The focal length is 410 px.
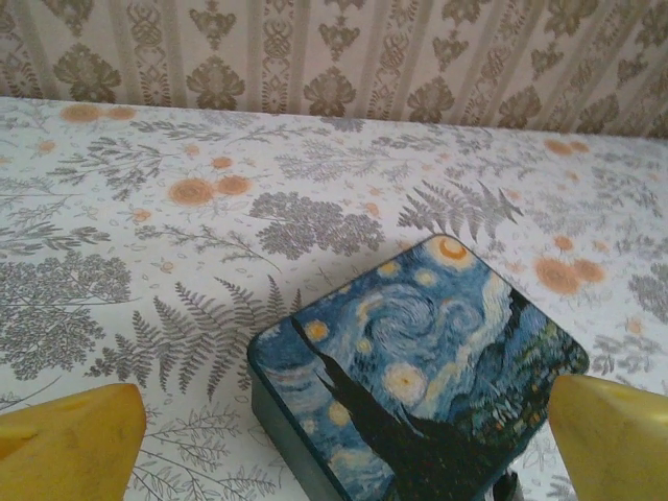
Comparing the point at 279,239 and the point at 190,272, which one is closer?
the point at 190,272

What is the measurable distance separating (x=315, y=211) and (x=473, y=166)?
227 mm

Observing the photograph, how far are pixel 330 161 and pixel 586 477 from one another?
41.7 cm

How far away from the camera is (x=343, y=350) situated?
223mm

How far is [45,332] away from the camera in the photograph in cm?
27.9

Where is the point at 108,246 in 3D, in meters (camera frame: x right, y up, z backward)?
(-0.191, 0.004, -0.336)

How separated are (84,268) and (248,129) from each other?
0.809ft

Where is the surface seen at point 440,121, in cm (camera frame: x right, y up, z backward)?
(14.9, 18.6, -58.3)

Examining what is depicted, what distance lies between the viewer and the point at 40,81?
1.507ft

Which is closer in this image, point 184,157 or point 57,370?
point 57,370

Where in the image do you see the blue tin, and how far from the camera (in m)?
(418, 386), 0.216 m

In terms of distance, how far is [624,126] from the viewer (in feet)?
2.118

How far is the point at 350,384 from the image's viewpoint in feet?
0.691

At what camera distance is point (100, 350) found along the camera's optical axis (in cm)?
27.7

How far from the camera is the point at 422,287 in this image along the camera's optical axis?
26.2 cm

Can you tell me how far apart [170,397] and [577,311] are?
13.78 inches

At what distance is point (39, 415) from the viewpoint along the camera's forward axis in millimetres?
76

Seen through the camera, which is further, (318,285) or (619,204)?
(619,204)
